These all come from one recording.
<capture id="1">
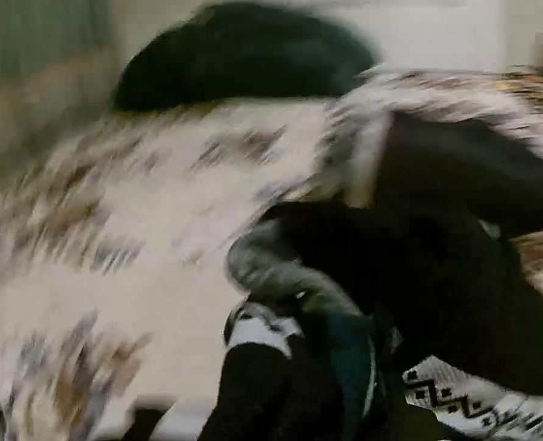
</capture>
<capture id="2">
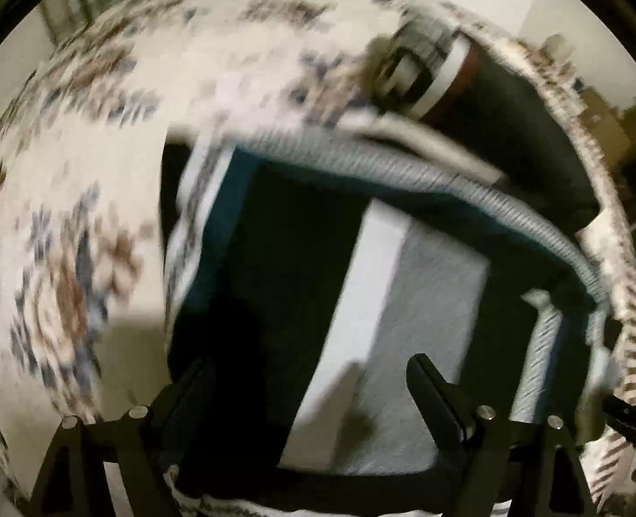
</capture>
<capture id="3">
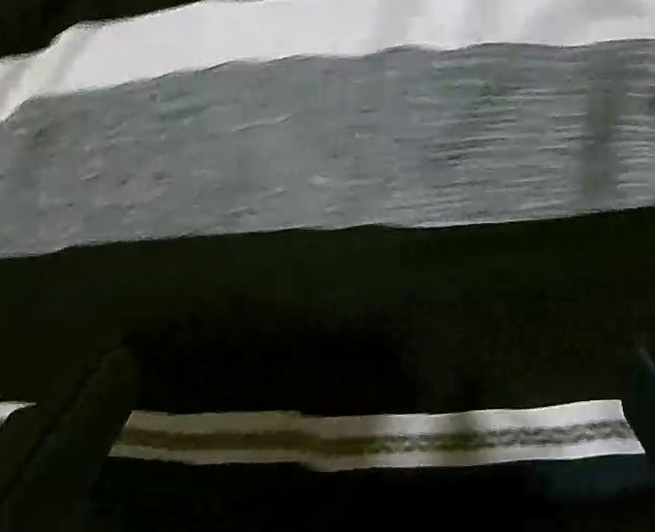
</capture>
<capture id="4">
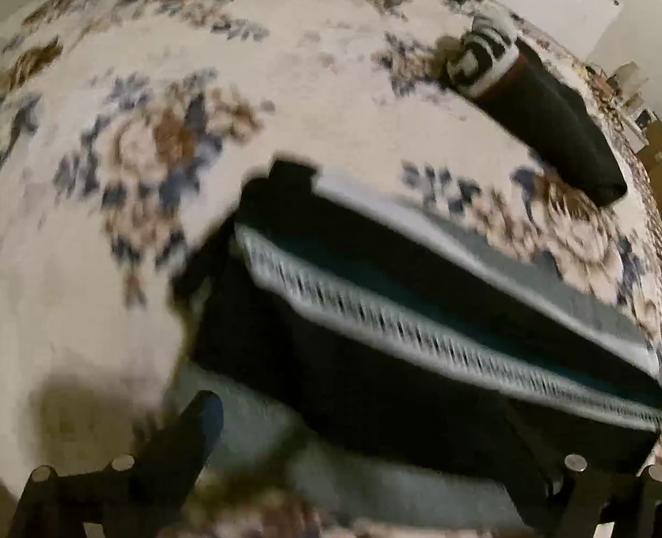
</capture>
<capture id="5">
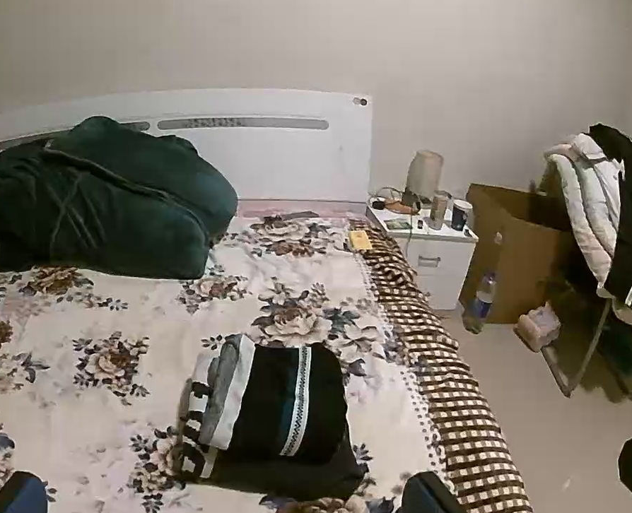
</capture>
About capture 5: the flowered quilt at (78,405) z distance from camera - 707 mm
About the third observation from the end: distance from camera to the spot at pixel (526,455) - 194 mm
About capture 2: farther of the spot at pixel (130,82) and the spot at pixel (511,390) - The spot at pixel (130,82)
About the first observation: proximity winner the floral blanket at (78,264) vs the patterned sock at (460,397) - The patterned sock
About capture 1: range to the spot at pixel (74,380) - 131 mm
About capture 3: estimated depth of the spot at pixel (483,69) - 208 mm
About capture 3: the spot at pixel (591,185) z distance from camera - 194 mm
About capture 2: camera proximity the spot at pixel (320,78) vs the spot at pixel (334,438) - The spot at pixel (334,438)
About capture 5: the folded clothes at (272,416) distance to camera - 623 mm
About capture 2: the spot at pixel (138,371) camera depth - 145 mm
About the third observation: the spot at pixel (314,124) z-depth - 222 mm
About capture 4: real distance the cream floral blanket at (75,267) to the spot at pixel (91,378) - 77 mm
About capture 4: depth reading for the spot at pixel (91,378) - 164 mm
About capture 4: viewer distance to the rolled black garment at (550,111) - 315 mm
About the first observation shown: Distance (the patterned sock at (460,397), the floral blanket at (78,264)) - 212 mm
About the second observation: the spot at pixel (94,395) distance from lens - 132 mm
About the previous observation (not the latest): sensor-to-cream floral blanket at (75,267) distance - 180 mm
